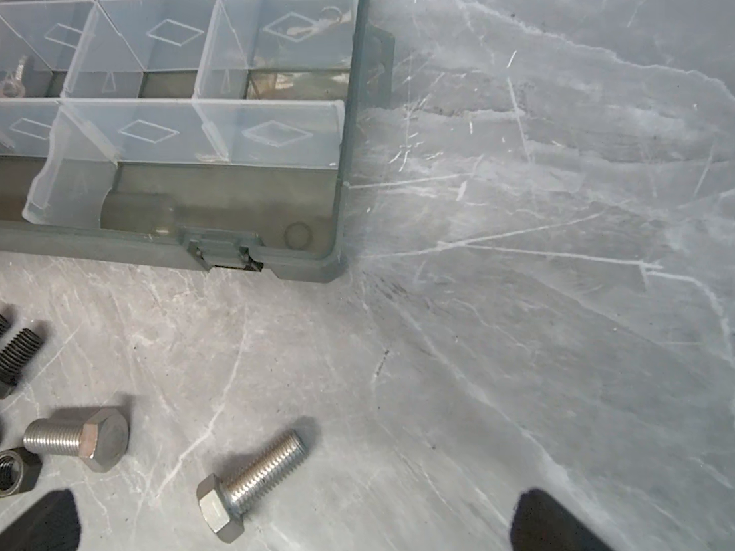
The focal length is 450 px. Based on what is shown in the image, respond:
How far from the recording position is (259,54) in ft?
0.847

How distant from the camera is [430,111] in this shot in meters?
0.262

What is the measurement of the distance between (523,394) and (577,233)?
7.9cm

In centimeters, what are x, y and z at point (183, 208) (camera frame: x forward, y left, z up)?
(24.7, 10.8, 3.7)

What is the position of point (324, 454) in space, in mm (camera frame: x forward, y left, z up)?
(212, 22, -78)

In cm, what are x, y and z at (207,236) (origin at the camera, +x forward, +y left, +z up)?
(19.1, 7.2, 1.6)

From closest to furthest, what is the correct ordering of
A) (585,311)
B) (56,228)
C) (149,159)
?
(56,228) → (585,311) → (149,159)

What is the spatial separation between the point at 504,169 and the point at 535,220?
1.19 inches

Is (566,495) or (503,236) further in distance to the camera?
(503,236)

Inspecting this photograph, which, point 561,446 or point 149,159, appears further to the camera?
point 149,159

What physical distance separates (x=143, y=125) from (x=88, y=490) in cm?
17.7

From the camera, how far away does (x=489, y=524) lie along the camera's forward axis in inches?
8.05

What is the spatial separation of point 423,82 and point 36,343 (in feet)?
0.852

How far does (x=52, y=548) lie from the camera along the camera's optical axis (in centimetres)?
7.9

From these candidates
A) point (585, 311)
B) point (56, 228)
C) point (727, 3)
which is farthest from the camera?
point (727, 3)

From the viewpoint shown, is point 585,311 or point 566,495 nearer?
point 566,495

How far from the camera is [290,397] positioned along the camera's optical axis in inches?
8.63

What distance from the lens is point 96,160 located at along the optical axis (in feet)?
0.766

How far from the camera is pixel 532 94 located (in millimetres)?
262

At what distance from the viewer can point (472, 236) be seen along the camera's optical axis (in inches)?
9.46

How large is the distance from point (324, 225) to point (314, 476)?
0.383 ft

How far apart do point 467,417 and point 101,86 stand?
0.831ft

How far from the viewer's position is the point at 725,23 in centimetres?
27.0
